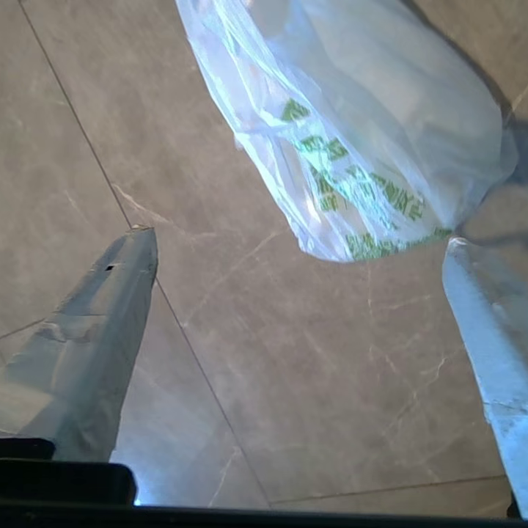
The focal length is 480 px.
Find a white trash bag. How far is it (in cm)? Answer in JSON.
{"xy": [360, 111], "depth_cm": 32.3}
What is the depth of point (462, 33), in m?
0.475
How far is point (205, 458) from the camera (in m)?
0.775
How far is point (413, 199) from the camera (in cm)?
38.1
